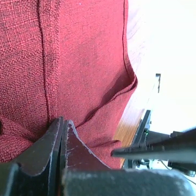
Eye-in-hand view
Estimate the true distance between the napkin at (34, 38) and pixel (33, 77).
2.2 centimeters
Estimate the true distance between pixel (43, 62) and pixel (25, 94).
2.3 centimeters
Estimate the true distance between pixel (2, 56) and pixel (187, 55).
68.9 centimeters
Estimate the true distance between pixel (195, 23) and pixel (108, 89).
51.2 centimeters
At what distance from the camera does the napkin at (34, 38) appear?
11.5 centimeters
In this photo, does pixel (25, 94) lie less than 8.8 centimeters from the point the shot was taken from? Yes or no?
No
